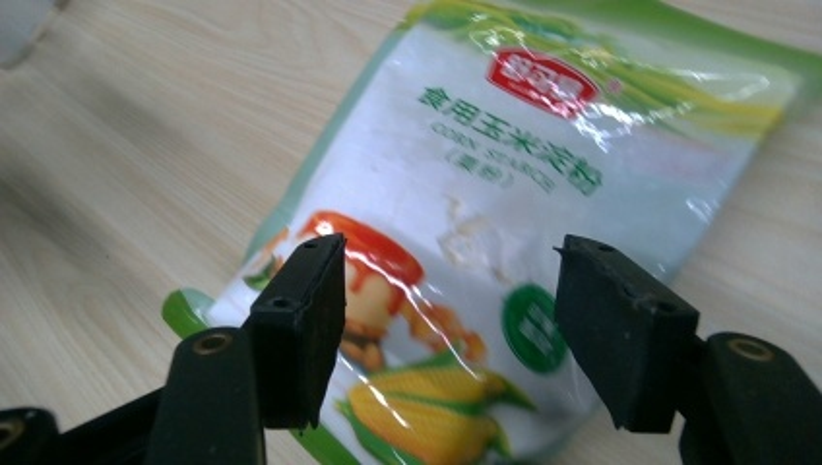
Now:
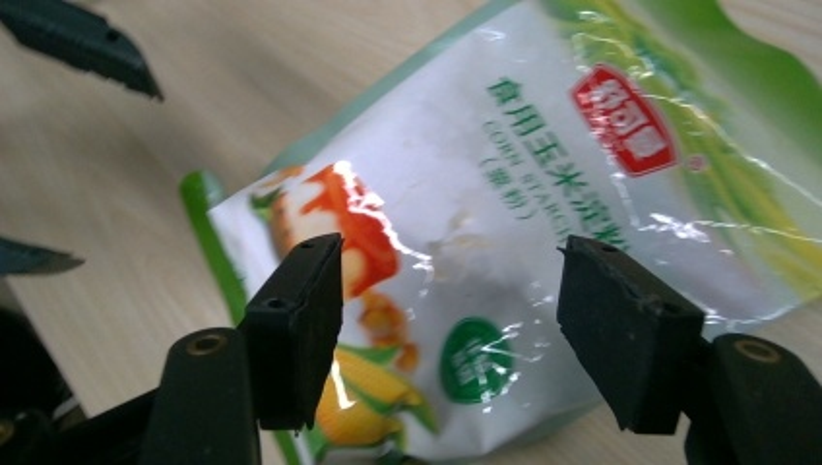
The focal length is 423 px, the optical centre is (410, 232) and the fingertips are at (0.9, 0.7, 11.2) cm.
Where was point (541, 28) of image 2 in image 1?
[437, 40]
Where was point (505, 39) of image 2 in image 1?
[412, 59]
